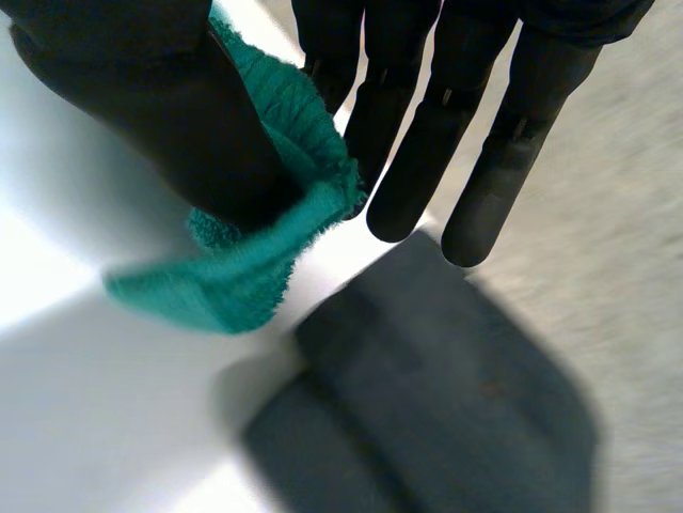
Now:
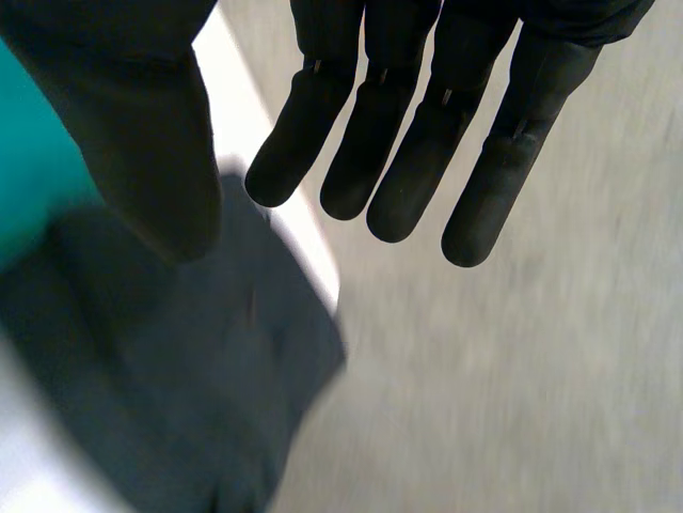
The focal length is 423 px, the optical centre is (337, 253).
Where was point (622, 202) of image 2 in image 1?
out of view
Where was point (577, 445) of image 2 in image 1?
out of view
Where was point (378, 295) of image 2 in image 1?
[570, 336]
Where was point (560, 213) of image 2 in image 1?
out of view
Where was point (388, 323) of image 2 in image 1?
[592, 367]
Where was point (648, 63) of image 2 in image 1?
out of view
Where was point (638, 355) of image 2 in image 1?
out of view
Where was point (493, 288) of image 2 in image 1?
out of view
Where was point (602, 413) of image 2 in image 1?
out of view
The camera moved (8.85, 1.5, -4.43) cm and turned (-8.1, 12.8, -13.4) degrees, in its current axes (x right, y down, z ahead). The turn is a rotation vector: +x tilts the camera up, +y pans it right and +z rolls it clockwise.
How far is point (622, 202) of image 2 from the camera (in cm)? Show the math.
Same point in image 1: out of view, so can't triangulate
Estimated depth ≈ 52.8 cm
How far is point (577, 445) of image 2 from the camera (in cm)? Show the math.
Same point in image 1: out of view, so can't triangulate
Estimated depth ≈ 65.0 cm
